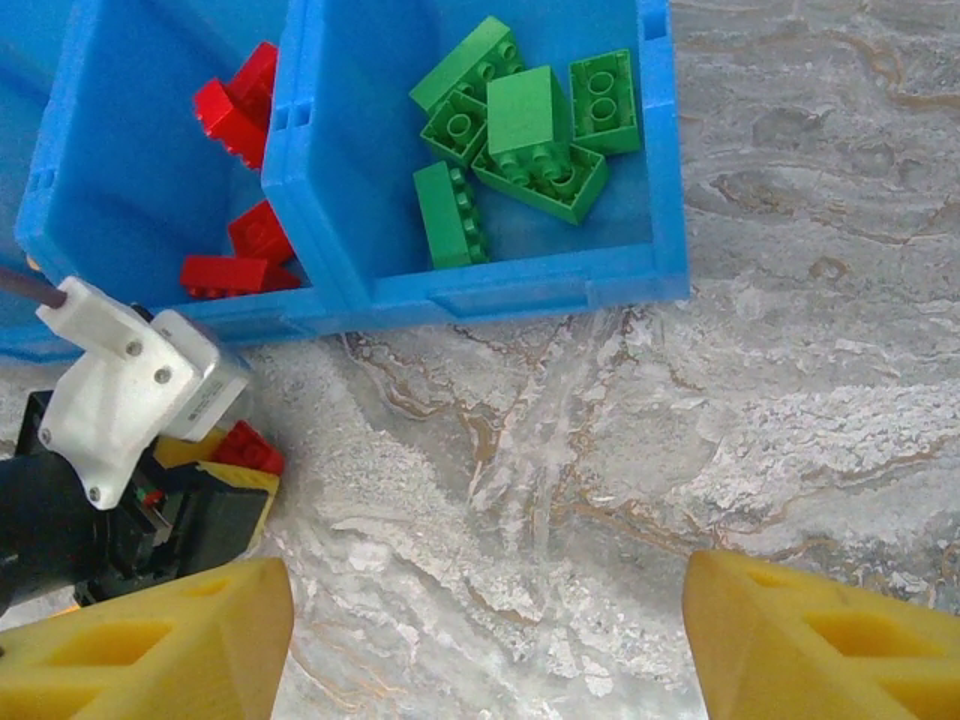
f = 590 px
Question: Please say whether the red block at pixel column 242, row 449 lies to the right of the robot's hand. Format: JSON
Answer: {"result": false}

